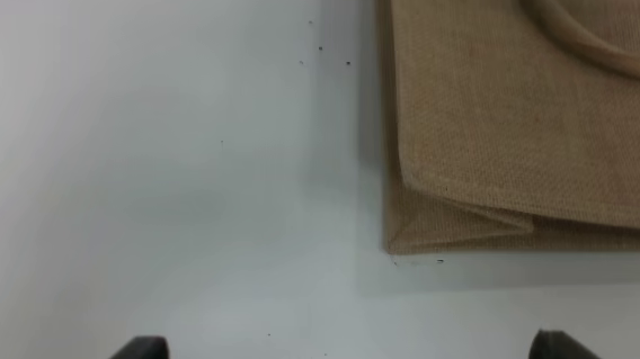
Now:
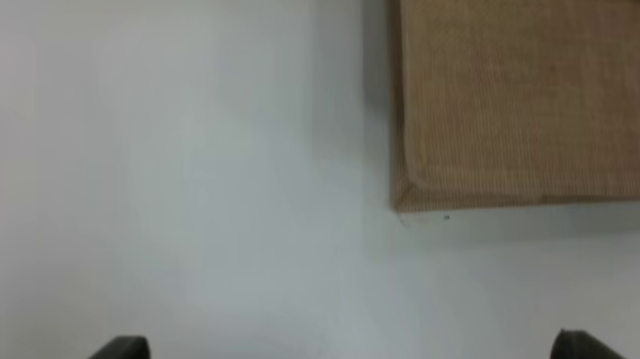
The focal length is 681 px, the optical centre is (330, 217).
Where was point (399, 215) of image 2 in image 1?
[392, 257]
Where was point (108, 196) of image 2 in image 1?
[97, 224]
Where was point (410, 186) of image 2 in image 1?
[403, 225]
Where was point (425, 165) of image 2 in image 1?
[418, 176]
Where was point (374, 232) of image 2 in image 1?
[365, 274]
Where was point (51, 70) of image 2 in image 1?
[63, 116]
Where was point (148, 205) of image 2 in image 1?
[136, 235]
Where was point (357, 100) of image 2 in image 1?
[352, 158]
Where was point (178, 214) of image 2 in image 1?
[165, 245]
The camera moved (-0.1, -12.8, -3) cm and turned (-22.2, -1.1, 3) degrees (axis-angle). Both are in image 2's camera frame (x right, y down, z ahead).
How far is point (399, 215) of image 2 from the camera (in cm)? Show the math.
Same point in image 1: (392, 257)
Lens distortion: small
Without the rotation = (392, 257) rotated by (22.2, 1.1, -3) degrees = (404, -19)
Parallax in y = -19 - 215 = -234 px
Pixels from centre = -19 - 217 = -236 px
Depth = (focal length × move down - pixels from centre × move ahead) / parallax = (681 × (-12.8) - (-236) × (-3)) / (-234) = (-8716.8 - 708) / (-234) = -9424.8 / (-234) = 40.3 cm
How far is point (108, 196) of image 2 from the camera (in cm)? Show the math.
Same point in image 1: (97, 224)
Lens distortion: small
Without the rotation = (97, 224) rotated by (22.2, 1.1, -3) degrees = (89, -38)
Parallax in y = -38 - 196 = -234 px
Pixels from centre = -38 - 217 = -255 px
Depth = (focal length × move down - pixels from centre × move ahead) / parallax = (681 × (-12.8) - (-255) × (-3)) / (-234) = (-8716.8 - 765) / (-234) = -9481.8 / (-234) = 40.5 cm
